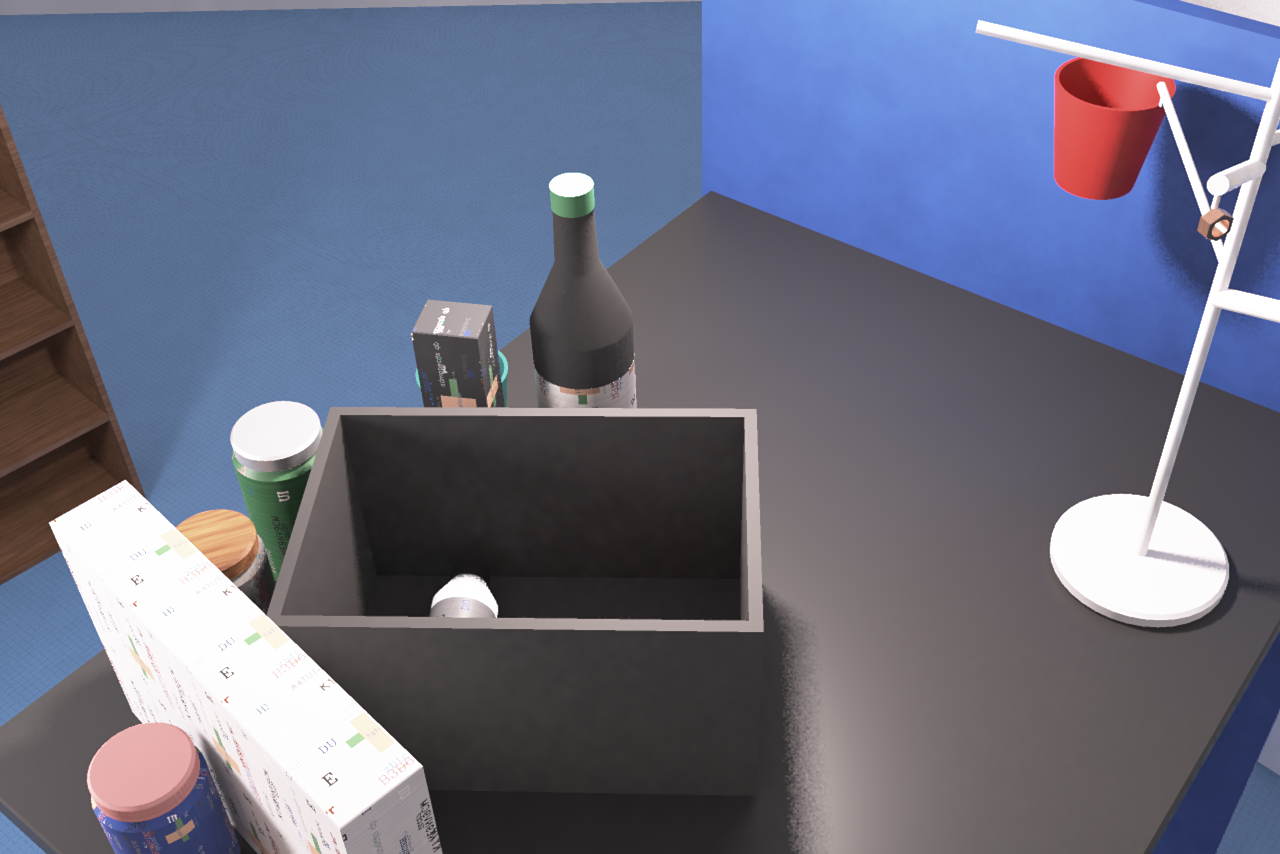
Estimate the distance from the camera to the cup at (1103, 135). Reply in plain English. The distance from the camera to the cup at (1103, 135) comes out to 102.9 centimeters.
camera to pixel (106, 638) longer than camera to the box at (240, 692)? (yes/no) Yes.
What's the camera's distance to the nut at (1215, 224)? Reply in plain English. Relative to the camera, the nut at (1215, 224) sits at a depth of 78.8 centimeters.
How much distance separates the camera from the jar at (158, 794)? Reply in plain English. The camera depth at the jar at (158, 794) is 82.5 centimeters.
